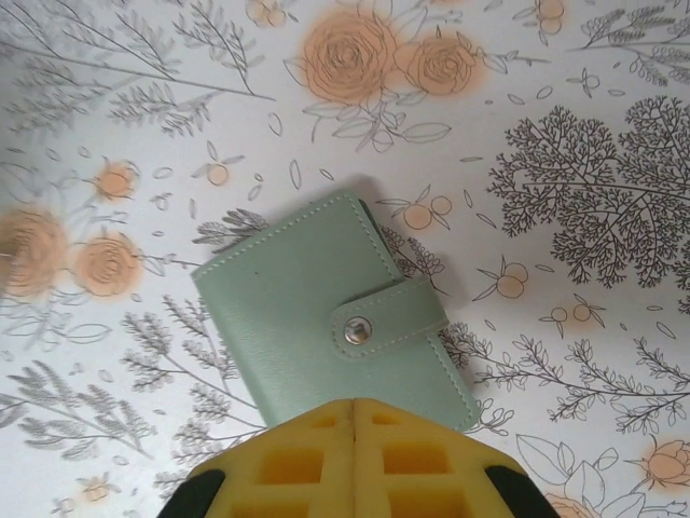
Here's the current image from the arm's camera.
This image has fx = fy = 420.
<question>Estimate how far the table at pixel (x=604, y=130) lies from point (x=130, y=177) in the physical scene. I need it in metres. Round it.</question>
<answer>0.21 meters</answer>
<question>Looking at this photo, what's the depth of the card holder at pixel (x=312, y=314) in metres? Round it.</question>
<answer>0.16 meters</answer>
<question>Which has the lower depth value, point (x=39, y=58) or point (x=570, y=433)?</question>
<answer>point (x=570, y=433)</answer>
<question>How far from the camera would you say the table at pixel (x=604, y=130) is in metres? Round it.</question>
<answer>0.17 meters</answer>
<question>how far is point (x=39, y=58) from the card holder at pixel (x=312, y=314) in real life
I need it in metres. Round it.</question>
<answer>0.18 meters</answer>
